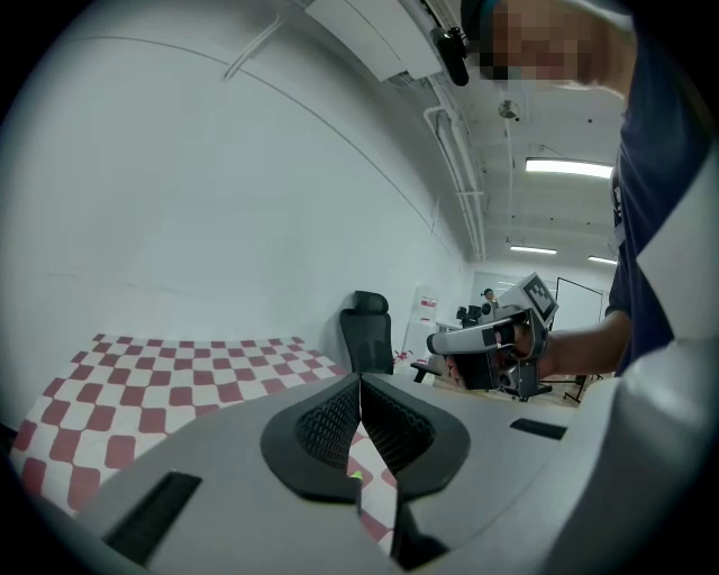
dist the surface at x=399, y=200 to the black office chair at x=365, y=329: 1123 millimetres.
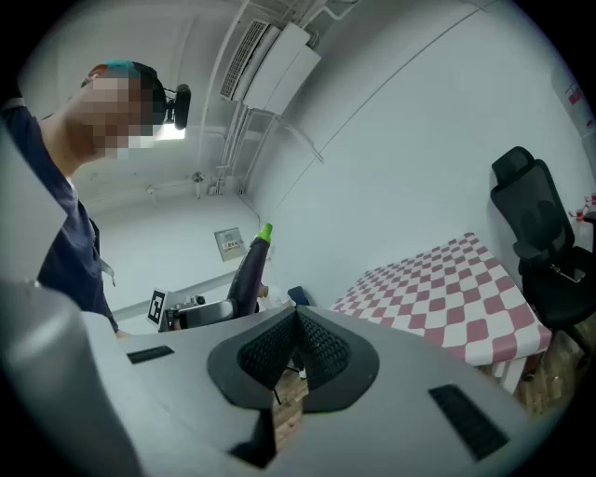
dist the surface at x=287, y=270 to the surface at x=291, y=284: 247 millimetres.
